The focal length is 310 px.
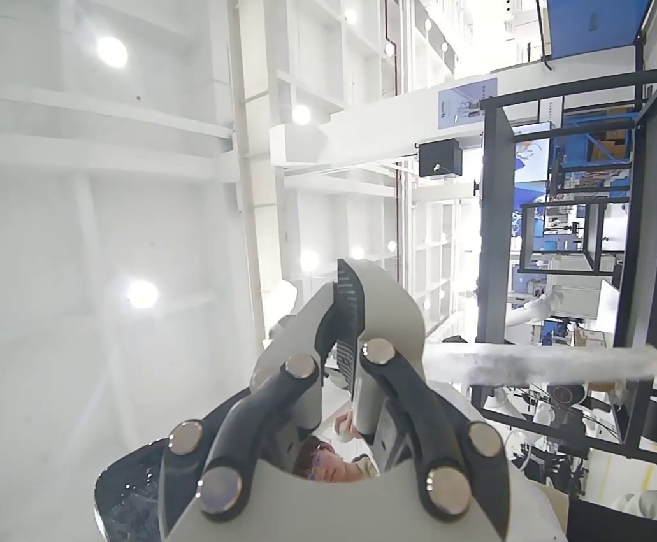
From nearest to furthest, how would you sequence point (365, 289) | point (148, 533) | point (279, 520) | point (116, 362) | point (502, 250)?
point (279, 520) < point (365, 289) < point (148, 533) < point (502, 250) < point (116, 362)

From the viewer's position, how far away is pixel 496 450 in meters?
0.064

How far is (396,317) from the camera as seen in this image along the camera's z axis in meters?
0.096

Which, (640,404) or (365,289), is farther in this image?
(640,404)

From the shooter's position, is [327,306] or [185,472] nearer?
[185,472]

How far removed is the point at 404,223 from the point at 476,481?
17.550 ft

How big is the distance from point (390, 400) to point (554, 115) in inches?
160.09

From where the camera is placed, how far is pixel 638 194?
27.59 inches

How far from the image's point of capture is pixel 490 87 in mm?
3050

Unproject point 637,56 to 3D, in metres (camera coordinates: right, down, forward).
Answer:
(3.051, -2.127, 2.507)

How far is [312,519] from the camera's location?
52 mm

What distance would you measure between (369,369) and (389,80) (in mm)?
5746

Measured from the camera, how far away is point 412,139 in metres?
3.388

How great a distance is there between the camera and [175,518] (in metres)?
0.059

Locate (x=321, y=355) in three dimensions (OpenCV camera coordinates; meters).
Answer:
(-0.003, 0.028, 0.099)

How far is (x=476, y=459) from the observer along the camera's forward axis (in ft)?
0.206

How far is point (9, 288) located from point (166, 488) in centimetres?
359.8

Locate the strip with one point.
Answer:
(543, 363)
